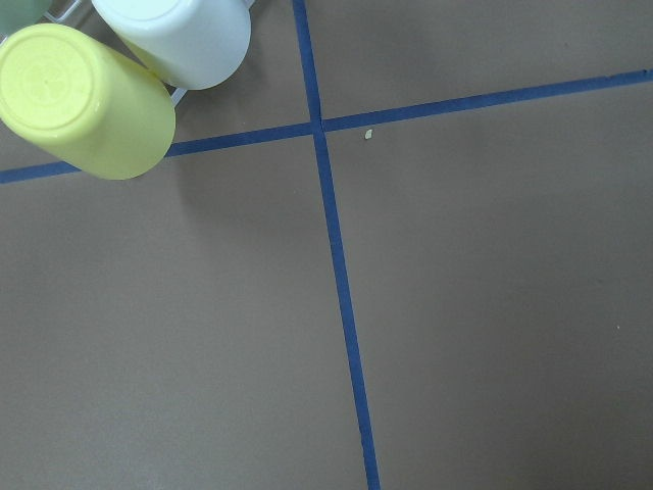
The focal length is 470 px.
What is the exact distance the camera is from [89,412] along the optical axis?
391mm

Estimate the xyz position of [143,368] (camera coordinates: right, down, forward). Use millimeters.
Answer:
(-151, 99, 390)

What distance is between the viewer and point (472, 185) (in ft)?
1.256

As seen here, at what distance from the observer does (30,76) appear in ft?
0.717

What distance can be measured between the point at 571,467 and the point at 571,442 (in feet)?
0.069

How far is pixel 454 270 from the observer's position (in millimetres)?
386

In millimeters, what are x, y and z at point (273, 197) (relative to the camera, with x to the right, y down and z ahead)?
(-43, -41, 383)

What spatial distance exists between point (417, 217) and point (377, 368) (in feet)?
0.418

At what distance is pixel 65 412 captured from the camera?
0.391 m

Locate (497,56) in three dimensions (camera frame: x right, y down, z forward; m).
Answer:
(0.136, -0.152, 0.378)

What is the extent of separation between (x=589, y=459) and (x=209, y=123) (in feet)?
1.371

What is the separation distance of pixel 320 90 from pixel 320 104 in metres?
0.011

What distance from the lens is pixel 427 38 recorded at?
1.238 feet

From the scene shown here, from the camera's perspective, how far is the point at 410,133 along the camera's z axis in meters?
0.381

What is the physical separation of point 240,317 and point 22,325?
0.584 feet

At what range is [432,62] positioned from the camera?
14.89 inches

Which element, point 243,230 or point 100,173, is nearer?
point 100,173

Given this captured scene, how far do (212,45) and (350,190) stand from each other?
16.1cm

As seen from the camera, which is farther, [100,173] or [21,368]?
[21,368]

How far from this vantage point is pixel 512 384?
1.283 ft
